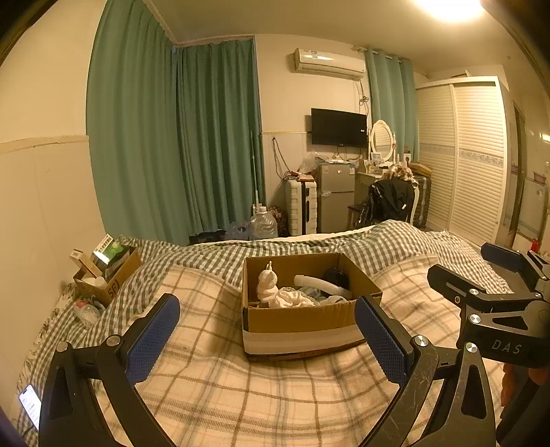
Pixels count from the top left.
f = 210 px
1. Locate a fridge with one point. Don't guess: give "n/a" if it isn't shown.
(335, 196)
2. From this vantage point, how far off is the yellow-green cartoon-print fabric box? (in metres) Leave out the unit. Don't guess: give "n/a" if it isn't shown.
n/a
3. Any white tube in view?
yes
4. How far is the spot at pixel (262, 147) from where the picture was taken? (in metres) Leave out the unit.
2.25
